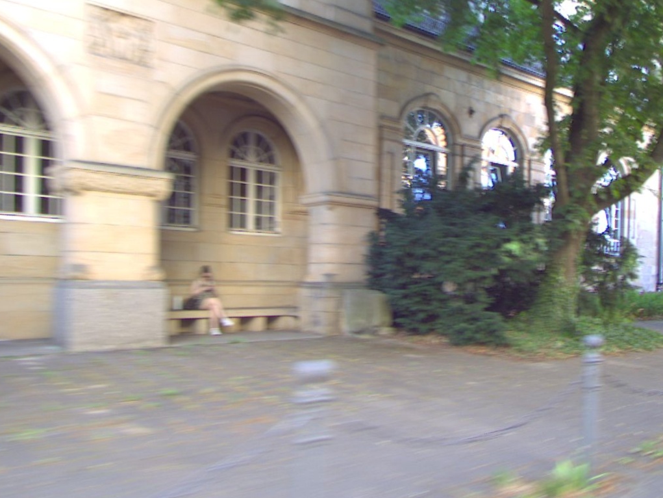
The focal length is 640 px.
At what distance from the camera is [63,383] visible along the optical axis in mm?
7214

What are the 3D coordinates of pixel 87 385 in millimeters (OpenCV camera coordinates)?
(-2721, 1475, 7200)

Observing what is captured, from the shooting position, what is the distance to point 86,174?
9944 mm

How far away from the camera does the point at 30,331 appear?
11.4 m

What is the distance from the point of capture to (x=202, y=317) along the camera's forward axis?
12980mm

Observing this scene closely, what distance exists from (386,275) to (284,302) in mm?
2972

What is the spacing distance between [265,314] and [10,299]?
17.1ft

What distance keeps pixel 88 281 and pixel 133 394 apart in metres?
3.82

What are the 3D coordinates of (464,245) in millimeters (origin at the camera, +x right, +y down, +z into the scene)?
(2278, -54, 10971)

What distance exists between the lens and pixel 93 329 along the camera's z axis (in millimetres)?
9956

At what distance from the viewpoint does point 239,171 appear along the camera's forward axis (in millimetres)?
16222

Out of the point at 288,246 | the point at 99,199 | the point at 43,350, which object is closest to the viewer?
the point at 43,350

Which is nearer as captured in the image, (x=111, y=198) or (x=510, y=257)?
(x=111, y=198)

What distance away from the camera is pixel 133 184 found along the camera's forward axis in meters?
10.4

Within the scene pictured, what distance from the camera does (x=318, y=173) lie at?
43.4 feet

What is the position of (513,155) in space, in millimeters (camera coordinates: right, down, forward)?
(6484, -3191, 22984)

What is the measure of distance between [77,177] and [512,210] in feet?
27.3

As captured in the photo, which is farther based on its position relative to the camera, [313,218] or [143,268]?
[313,218]

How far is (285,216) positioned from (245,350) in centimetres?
543

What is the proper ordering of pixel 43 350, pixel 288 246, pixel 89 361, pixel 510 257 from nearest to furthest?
pixel 89 361
pixel 43 350
pixel 510 257
pixel 288 246

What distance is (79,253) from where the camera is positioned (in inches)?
394

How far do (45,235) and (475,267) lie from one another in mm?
7680

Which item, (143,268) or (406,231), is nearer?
(143,268)
